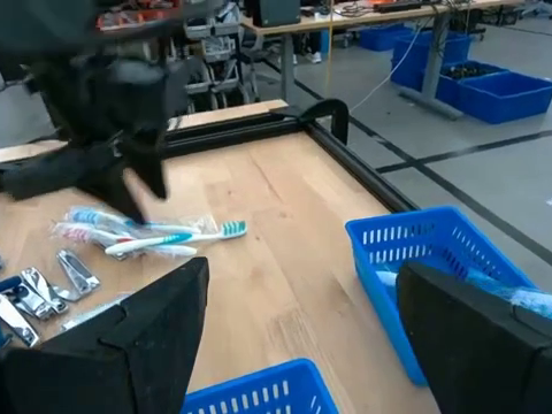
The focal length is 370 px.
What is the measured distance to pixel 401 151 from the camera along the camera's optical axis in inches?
95.20

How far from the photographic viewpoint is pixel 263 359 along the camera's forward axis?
1.005 feet

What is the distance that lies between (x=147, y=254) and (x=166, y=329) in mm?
371

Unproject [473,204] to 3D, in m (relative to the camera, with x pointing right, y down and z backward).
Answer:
(0.997, -0.014, -1.915)

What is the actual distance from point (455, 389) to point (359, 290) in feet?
0.954

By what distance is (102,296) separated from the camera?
14.66 inches

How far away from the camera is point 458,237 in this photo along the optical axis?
363 mm

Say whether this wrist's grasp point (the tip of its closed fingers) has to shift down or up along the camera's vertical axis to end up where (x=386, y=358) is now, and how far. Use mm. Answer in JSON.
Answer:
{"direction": "down", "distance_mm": 103}

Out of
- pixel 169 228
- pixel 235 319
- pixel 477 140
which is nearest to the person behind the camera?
pixel 235 319

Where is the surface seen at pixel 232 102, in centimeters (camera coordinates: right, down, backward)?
(-27.9, -66.7, -238.3)

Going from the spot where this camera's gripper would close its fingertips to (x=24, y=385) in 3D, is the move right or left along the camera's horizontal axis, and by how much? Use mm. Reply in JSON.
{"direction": "left", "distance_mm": 33}

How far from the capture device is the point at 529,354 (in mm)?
60

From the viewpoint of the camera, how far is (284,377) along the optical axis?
23.8 cm

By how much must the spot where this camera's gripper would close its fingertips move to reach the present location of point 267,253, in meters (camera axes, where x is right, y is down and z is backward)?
(-0.017, 0.032, -0.304)

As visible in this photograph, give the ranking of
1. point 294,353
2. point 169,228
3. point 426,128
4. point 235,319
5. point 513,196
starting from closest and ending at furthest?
1. point 294,353
2. point 235,319
3. point 169,228
4. point 513,196
5. point 426,128

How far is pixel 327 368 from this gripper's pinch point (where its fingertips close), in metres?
0.220

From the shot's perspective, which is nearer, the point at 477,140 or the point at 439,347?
the point at 439,347

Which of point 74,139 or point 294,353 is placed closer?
point 74,139

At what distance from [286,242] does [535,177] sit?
7.183 feet

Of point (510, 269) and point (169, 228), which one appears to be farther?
point (169, 228)

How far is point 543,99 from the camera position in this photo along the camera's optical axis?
2.700m

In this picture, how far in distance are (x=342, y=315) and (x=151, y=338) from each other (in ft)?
0.966

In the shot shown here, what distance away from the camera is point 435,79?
2.923 metres

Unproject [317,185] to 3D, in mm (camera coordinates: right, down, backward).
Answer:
(58, -30, -524)

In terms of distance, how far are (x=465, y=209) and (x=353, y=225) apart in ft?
5.696

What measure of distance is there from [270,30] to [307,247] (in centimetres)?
191.7

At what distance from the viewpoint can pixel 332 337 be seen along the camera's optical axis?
0.321 m
